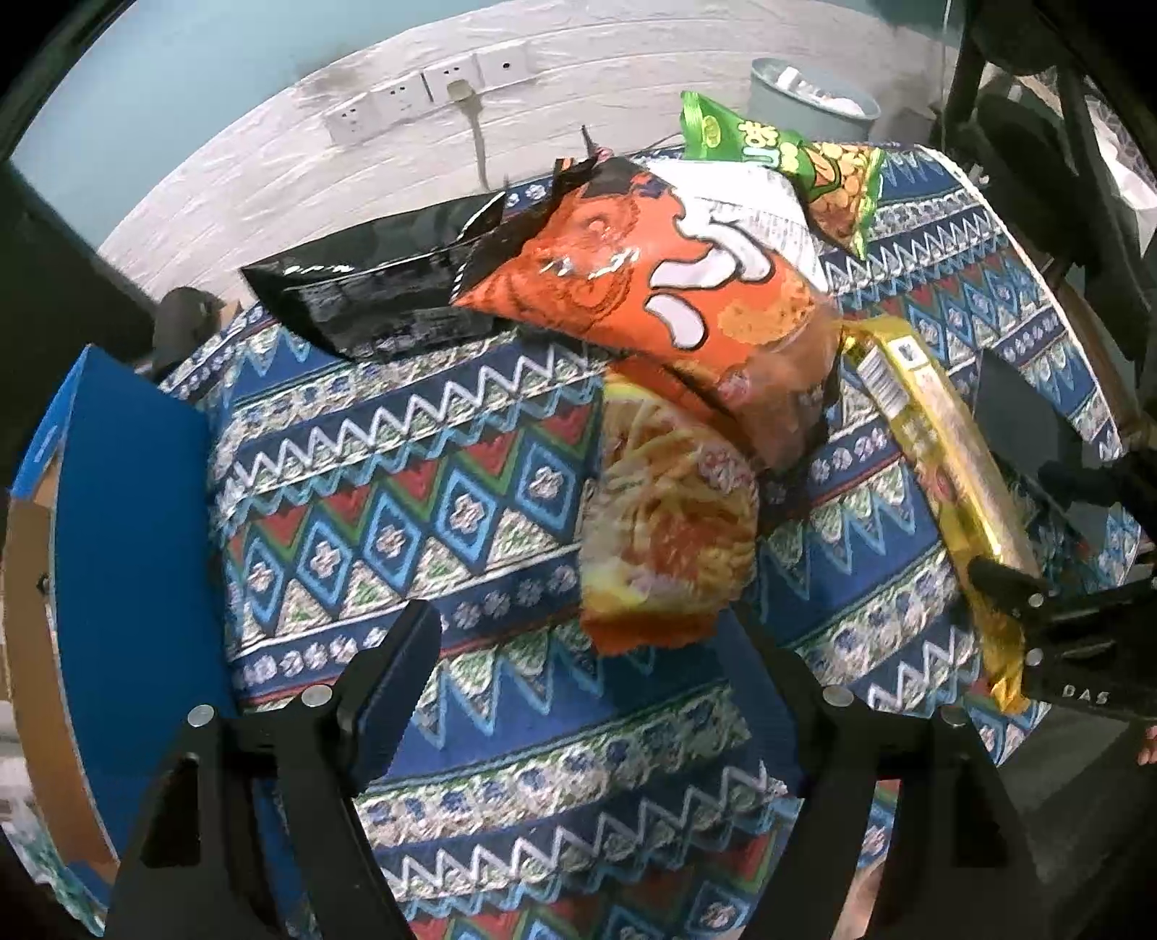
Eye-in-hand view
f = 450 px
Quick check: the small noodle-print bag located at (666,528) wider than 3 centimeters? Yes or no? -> yes
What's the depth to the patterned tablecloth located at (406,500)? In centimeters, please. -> 18.9 centimeters
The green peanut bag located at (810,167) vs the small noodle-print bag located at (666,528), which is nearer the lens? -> the small noodle-print bag
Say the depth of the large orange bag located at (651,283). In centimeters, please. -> 13.2 centimeters
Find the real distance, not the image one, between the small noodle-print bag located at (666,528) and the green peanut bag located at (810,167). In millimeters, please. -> 211 millimeters
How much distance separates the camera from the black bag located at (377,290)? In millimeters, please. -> 148 millimeters
